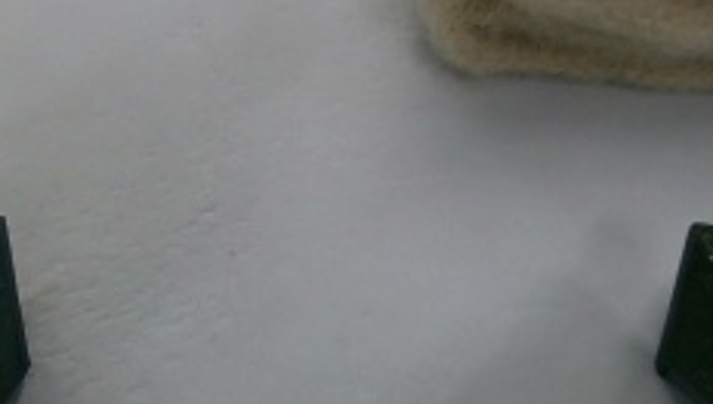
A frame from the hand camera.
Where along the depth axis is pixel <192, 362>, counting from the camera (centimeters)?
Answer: 9.1
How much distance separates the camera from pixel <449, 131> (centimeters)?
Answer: 11.5
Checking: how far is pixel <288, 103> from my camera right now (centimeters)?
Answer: 11.5
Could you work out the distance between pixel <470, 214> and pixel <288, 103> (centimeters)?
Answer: 3.6
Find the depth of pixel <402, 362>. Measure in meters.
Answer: 0.094
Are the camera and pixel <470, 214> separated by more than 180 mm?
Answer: no
